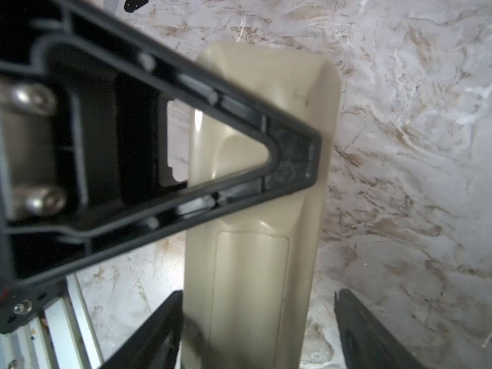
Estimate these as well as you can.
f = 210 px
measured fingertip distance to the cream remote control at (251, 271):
3.5 centimeters
